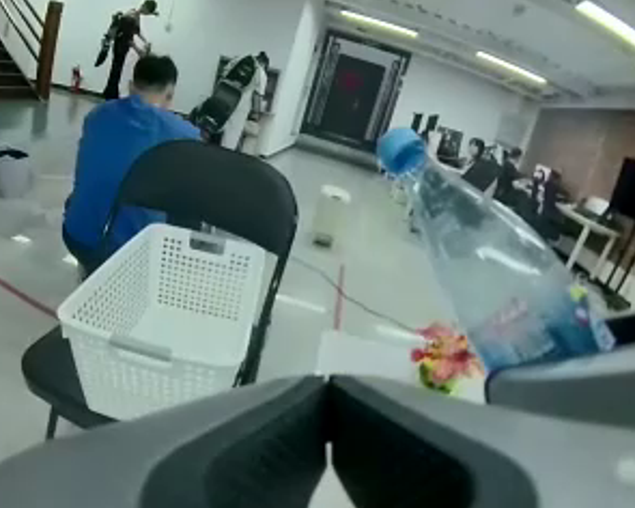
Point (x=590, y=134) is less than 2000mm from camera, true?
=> no
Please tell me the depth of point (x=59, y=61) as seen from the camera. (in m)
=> 3.873m
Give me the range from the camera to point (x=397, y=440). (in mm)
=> 78mm
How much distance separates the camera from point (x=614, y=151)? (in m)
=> 3.578m
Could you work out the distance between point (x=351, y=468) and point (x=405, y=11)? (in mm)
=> 5504mm
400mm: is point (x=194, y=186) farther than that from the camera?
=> yes
